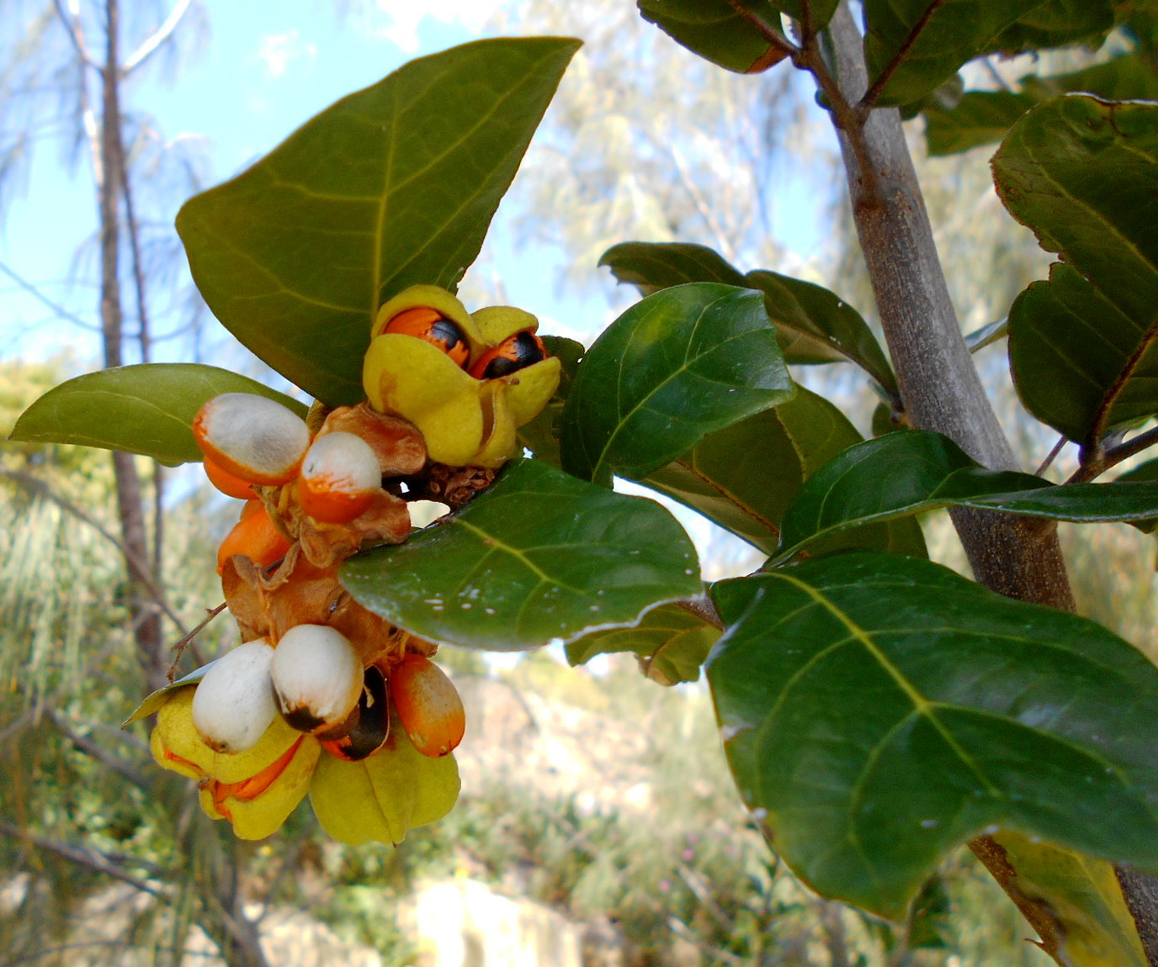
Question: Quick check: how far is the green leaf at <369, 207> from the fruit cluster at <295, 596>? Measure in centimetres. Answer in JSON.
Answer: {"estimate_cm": 4.1}

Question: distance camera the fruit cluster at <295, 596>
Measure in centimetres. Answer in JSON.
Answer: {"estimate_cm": 14.1}

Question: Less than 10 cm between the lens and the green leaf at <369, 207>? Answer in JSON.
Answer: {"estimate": false}

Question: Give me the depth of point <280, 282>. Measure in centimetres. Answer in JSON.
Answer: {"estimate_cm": 14.1}

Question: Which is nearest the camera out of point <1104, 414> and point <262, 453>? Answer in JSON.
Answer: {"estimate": "point <262, 453>"}

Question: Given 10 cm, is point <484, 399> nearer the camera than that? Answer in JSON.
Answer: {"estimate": false}

